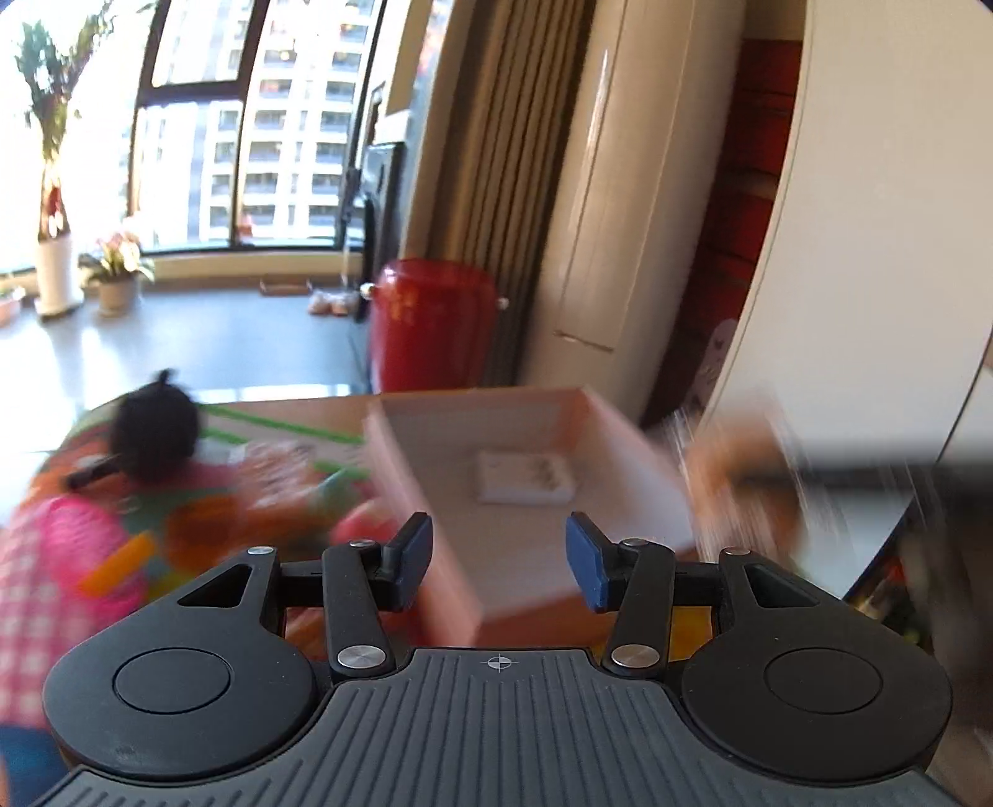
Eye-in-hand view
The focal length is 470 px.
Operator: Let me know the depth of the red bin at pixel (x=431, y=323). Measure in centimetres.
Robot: 86.9 centimetres from the camera.
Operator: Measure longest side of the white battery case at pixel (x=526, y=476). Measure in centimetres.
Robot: 7.9 centimetres or so.
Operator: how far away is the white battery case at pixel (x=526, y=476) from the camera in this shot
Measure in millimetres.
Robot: About 362 millimetres.
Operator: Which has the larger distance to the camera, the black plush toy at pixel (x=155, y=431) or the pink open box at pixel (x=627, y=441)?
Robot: It's the pink open box.
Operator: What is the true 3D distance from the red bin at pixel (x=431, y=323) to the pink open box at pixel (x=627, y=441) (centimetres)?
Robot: Somewhere around 58.6 centimetres.
